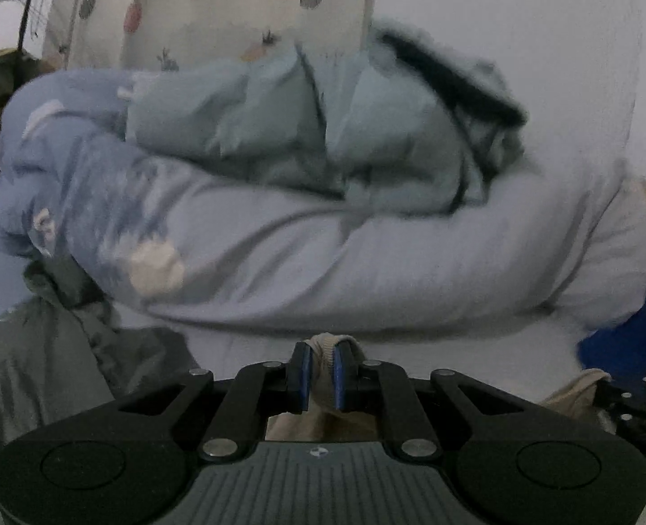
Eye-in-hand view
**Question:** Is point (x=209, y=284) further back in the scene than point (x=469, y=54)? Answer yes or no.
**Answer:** no

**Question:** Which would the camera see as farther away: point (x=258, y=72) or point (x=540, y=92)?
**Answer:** point (x=540, y=92)

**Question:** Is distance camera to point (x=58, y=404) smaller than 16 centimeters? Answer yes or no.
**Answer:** no

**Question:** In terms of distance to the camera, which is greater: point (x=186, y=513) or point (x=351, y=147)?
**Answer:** point (x=351, y=147)

